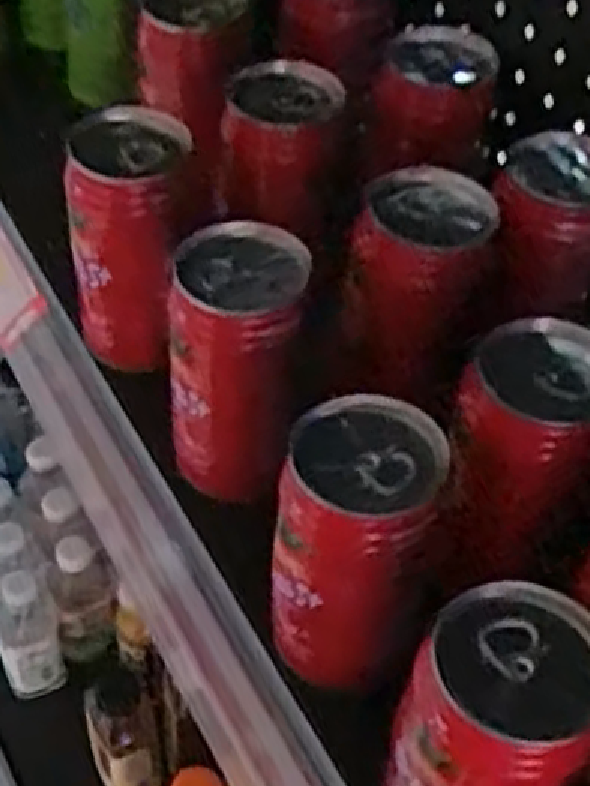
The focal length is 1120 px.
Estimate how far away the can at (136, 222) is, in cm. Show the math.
Edge pixels: (132, 104), (116, 371)
Actual span ≈ 13.5 cm
Span in the image = √((132 − 116)² + (371 − 104)²) = 267 px
Depth = focal length × actual span / span in the image = 1120 × 13.5 / 267 = 56.6 cm
